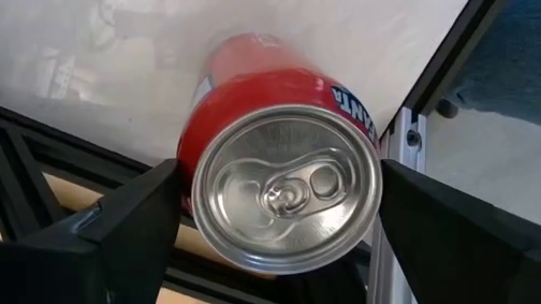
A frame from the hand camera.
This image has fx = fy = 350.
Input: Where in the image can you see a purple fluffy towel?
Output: Not visible.
